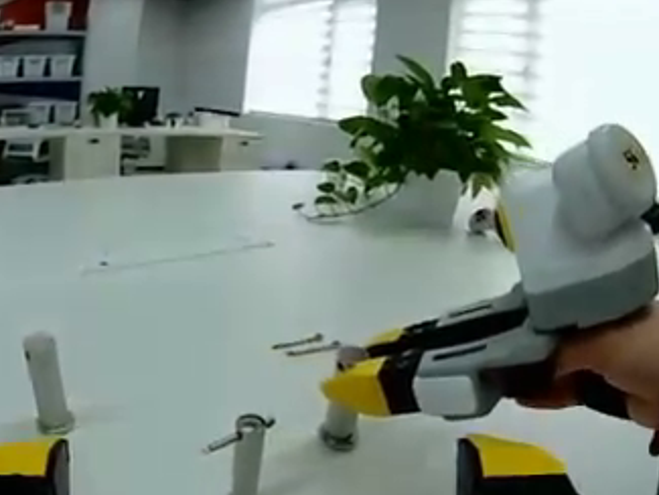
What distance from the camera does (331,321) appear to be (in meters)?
0.425

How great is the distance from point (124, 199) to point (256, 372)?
2.007ft

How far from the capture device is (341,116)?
3.404 meters

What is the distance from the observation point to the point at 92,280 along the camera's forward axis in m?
0.420

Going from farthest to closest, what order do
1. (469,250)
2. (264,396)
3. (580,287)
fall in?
(469,250) → (264,396) → (580,287)

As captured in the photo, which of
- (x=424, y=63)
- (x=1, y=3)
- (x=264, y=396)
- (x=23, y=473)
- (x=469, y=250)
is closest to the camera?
(x=23, y=473)

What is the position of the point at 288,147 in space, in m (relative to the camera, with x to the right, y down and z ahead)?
(-0.353, -0.912, 3.818)

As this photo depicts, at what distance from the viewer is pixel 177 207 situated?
77.5 cm

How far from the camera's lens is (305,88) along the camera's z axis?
368.0 centimetres

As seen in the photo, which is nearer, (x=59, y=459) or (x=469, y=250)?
(x=59, y=459)

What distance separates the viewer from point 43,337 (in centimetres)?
20.0

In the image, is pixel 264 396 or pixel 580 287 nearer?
pixel 580 287

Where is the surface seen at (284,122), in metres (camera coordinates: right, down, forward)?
(-0.388, -1.151, 3.831)

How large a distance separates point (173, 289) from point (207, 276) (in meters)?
0.052

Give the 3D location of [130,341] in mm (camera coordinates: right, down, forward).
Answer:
(-165, 80, 326)

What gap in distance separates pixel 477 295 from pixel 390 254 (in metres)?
0.168

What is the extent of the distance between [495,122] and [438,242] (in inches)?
10.92

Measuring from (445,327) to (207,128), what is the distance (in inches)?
138.50

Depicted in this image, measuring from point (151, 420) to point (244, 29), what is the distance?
15.561 feet

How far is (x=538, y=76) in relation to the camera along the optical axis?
2160mm

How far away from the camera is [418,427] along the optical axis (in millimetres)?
286

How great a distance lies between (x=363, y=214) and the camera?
92.6 centimetres
